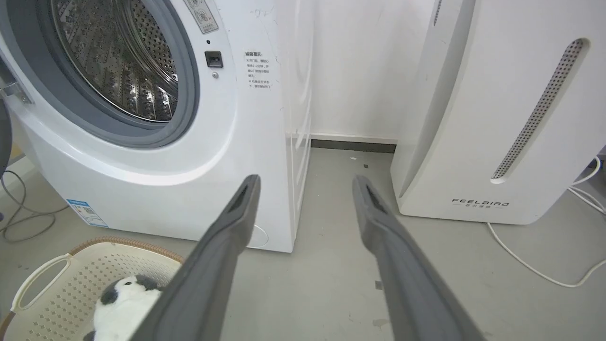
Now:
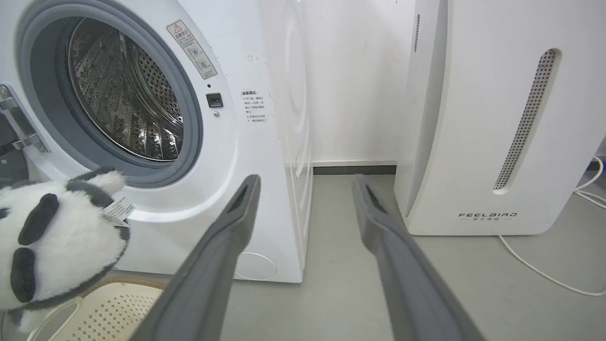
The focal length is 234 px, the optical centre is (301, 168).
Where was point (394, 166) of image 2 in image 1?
[393, 145]
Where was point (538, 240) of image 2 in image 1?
[524, 230]
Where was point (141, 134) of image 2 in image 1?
[132, 90]
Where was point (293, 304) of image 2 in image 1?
[283, 272]
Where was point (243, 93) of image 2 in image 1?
[247, 53]
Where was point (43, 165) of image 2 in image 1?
[26, 117]
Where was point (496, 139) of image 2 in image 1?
[504, 128]
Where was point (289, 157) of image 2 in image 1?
[290, 129]
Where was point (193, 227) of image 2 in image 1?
[187, 193]
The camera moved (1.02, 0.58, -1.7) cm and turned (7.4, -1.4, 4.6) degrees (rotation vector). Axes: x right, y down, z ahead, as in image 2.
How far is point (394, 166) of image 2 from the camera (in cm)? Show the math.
Same point in image 1: (393, 145)
Lens distortion: small
With the camera's turn undone = (393, 145) rotated by (-7.4, 1.4, -4.6) degrees = (398, 168)
Parallax in x = 398 - 394 = 4 px, too small to triangulate
Depth ≈ 95.3 cm
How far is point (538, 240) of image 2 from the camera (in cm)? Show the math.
Same point in image 1: (524, 230)
Lens distortion: too large to triangulate
Depth ≈ 62.8 cm
